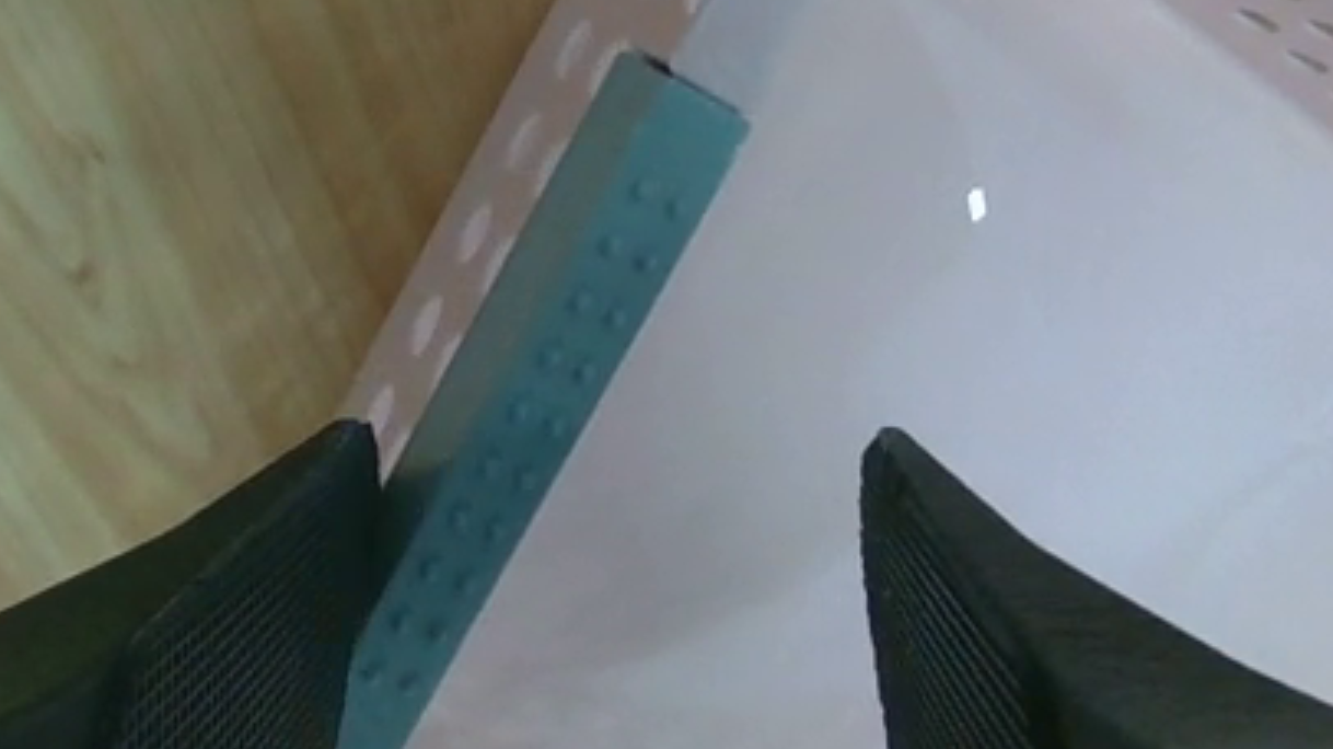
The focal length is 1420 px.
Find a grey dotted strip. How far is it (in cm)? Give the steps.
Location: (658, 136)
Opposite edges: (441, 381), (567, 451)
Span in the image = sqrt((567 - 441)**2 + (451 - 381)**2) = 144 px
Real span ~ 1.5 cm
Depth = focal length * real span / span in the image = 1420 * 1.5 / 144 = 14.8 cm
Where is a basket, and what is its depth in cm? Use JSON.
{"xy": [1229, 211], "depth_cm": 28.2}
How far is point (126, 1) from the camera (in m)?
0.192
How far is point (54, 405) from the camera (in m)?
0.206
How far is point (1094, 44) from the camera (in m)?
0.256
